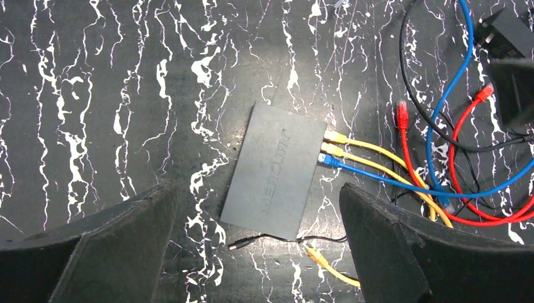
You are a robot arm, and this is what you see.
What is the real-world size of the switch at its longest? In metres, please.
0.156
How far is the black adapter @ x=507, y=31 located from the switch @ x=271, y=170? In metres, please.
0.403
What does the switch measure across? In metres, please.
0.098
Need depth of the black adapter from the camera. In metres, please.
0.393
